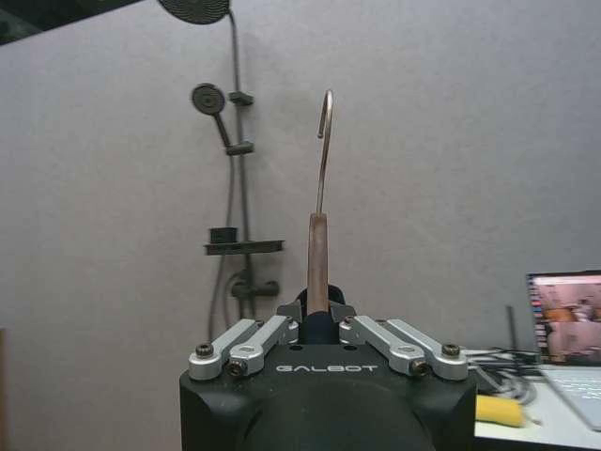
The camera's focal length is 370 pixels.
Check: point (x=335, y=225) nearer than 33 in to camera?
No

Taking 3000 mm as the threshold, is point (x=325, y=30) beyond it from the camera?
No

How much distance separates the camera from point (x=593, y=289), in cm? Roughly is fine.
Approximately 90 cm

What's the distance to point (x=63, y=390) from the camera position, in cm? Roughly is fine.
Approximately 172 cm

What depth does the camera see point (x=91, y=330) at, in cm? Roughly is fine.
Approximately 166 cm

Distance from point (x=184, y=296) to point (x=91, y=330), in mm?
Approximately 538 mm

